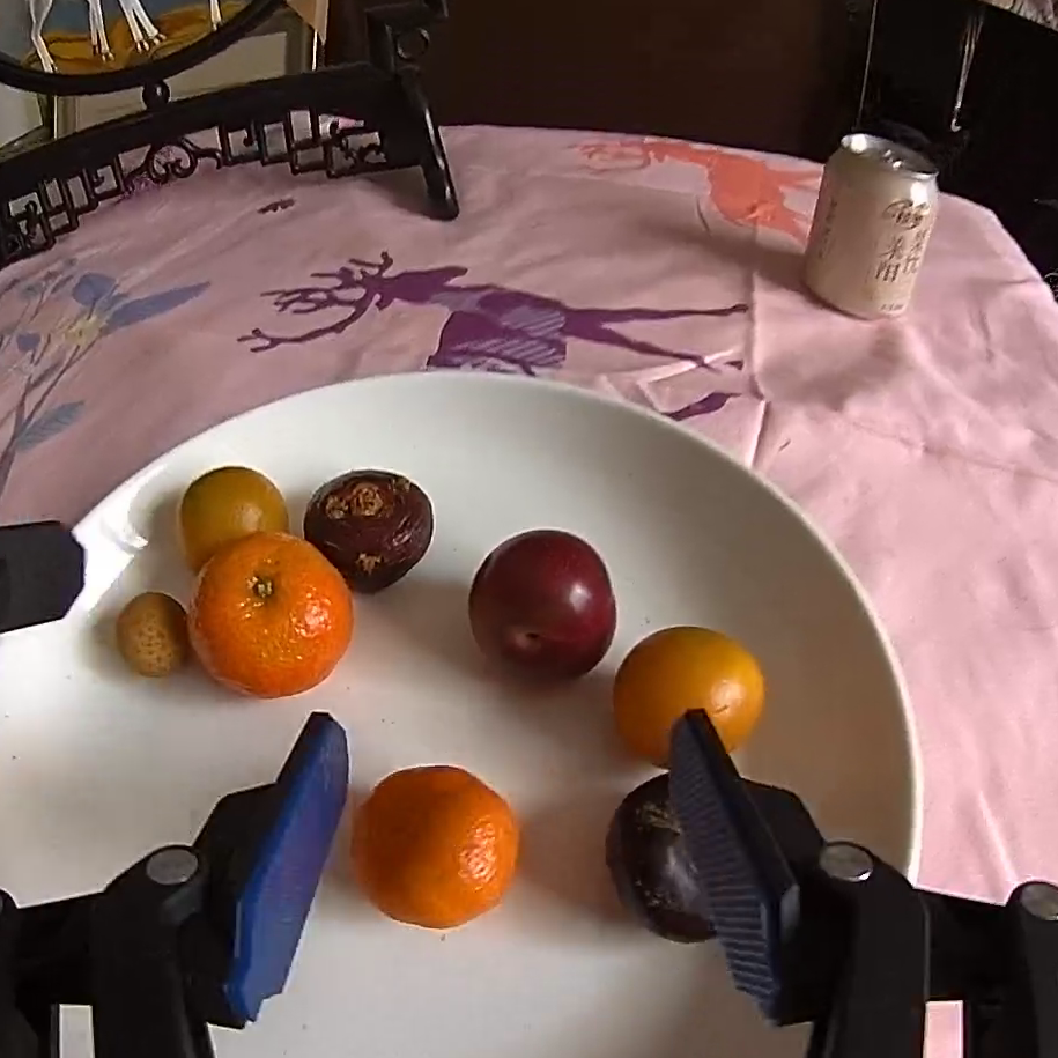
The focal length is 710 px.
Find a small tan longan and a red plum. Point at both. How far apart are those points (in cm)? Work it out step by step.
Small tan longan: at (154, 635), depth ≈ 18.4 cm
Red plum: at (541, 606), depth ≈ 17.5 cm
Offset across the image ≈ 11.0 cm
Depth offset = 18.4 - 17.5 = 0.9 cm
Total distance = √(offset across the image² + depth offset²) = √(11.0² + 0.9²) = 11.0 cm
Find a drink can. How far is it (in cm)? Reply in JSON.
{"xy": [873, 227], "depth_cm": 29.5}
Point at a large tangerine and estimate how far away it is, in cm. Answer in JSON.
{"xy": [272, 614], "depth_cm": 17.3}
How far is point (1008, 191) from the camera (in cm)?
186.9
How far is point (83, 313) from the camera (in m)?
0.350
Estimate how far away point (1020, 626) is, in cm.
20.4
